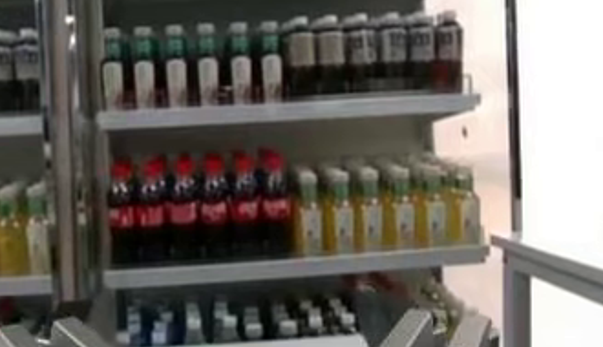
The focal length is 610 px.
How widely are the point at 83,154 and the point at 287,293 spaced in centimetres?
66.8

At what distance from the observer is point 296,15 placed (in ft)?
5.500

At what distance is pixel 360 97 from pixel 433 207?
302 mm

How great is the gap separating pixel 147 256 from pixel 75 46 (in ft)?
1.609

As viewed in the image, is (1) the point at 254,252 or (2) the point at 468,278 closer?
(1) the point at 254,252

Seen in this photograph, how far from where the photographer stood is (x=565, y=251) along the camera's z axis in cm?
112.7

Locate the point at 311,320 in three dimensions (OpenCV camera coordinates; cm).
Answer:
(1.9, 33.6, 140.3)

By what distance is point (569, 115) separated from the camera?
208.5cm

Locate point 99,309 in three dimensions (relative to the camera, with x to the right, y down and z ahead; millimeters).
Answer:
(-443, 298, 1282)

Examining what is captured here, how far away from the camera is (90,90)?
133.1 cm

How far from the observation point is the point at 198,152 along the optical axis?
1.604m

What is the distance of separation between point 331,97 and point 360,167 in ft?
0.726

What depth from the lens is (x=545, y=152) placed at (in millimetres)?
2069

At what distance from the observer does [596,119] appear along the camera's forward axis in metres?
2.109

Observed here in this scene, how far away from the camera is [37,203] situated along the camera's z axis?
129.8cm

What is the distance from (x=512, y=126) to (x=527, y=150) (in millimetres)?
737

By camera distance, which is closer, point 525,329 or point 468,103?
point 525,329

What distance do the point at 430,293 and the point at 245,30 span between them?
789mm

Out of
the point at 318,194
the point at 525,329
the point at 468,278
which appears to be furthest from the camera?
the point at 468,278

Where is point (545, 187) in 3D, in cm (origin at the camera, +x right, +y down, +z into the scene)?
(77.7, 4.4, 207.4)

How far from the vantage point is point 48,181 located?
1201mm

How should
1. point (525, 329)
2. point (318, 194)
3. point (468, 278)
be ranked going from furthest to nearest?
point (468, 278), point (318, 194), point (525, 329)

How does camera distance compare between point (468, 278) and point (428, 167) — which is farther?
point (468, 278)
